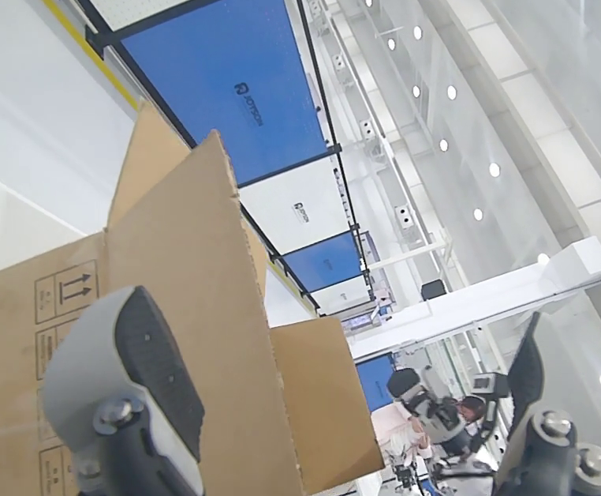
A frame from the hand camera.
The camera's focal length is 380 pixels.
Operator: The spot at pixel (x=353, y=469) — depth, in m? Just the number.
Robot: 0.47
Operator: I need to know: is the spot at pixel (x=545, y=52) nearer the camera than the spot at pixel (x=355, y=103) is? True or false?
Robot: True
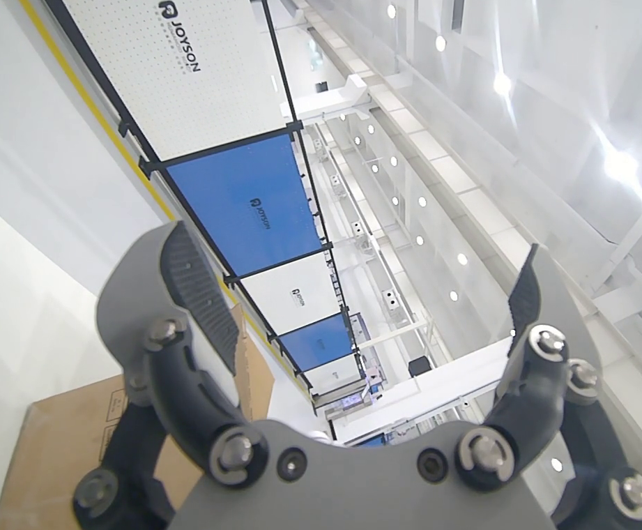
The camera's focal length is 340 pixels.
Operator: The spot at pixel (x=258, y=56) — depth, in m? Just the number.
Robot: 2.07
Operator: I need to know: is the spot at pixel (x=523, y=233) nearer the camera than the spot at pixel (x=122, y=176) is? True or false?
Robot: False
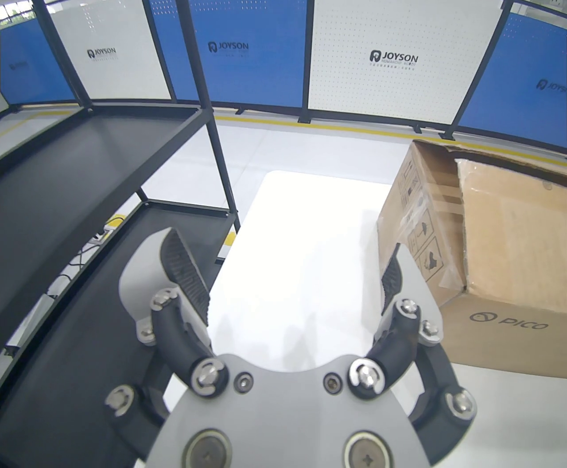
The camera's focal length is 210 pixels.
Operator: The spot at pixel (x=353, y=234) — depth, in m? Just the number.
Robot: 0.39
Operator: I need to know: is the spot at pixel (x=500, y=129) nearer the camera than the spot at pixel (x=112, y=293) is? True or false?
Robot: False
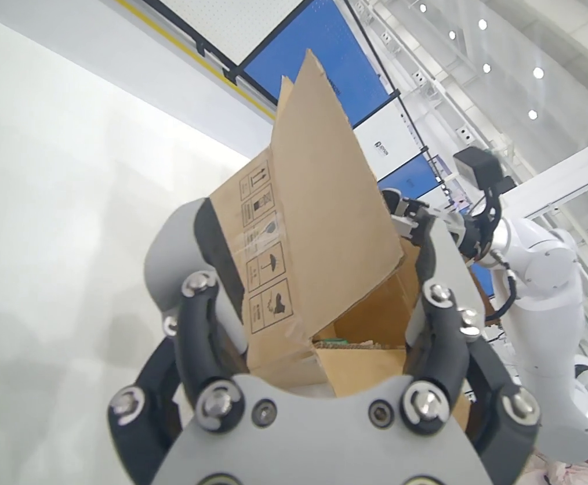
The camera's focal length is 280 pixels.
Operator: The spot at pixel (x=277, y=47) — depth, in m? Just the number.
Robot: 2.23
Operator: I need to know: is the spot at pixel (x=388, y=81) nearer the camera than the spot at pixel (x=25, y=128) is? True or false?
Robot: False
